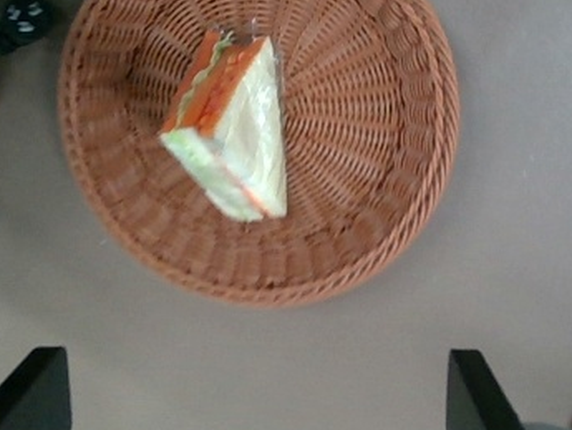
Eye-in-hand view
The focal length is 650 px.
How far into the scene is the basket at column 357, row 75, counting from the camera?
Options: 49 centimetres | 24 centimetres | 101 centimetres | 209 centimetres
=> 49 centimetres
How far must I push the gripper forward so the fingertips line up with the sandwich?
Options: 13 centimetres | 24 centimetres
=> 24 centimetres
Can you see if the basket is left of the fingertips?
Options: Yes | No
=> No
